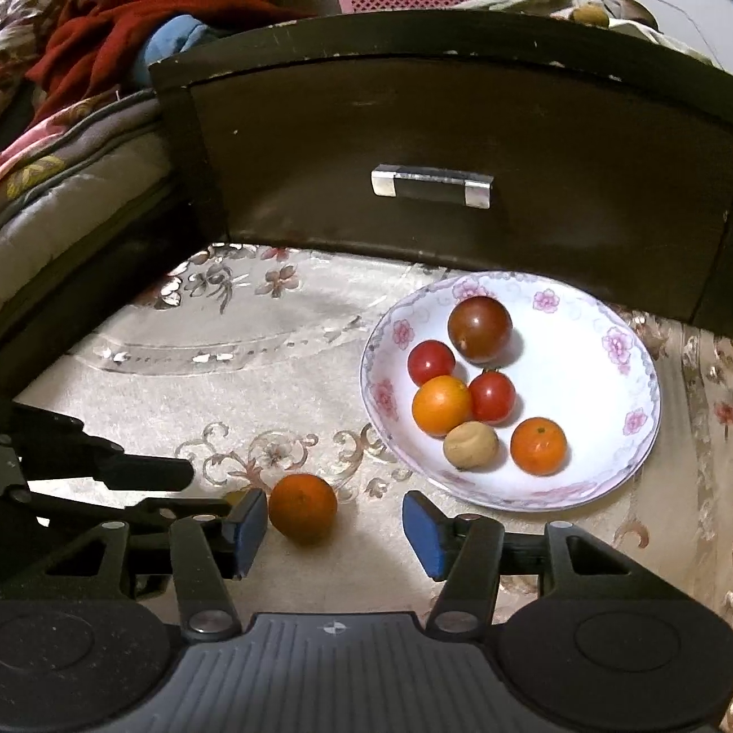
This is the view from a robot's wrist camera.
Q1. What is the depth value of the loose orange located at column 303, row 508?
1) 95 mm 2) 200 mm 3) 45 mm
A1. 2) 200 mm

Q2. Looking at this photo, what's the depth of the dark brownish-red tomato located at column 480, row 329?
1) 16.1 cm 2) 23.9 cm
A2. 2) 23.9 cm

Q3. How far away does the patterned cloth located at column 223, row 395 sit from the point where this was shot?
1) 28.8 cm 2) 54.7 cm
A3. 1) 28.8 cm

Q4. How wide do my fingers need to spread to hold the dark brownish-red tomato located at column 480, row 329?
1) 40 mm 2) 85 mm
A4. 1) 40 mm

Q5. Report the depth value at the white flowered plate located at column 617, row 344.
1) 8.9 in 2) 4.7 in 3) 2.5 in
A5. 1) 8.9 in

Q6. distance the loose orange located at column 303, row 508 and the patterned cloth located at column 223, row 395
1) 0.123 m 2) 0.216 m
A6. 1) 0.123 m

